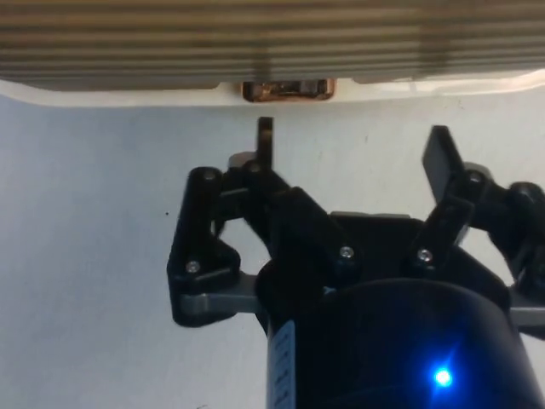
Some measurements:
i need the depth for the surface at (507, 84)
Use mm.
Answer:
Looks like 392 millimeters.
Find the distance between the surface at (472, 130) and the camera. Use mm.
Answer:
Approximately 416 millimeters.
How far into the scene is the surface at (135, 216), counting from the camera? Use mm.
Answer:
439 millimeters.
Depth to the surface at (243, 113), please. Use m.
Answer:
0.405 meters, roughly.
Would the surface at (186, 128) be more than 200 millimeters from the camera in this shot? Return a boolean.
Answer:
true
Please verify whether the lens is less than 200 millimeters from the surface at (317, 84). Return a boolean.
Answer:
false
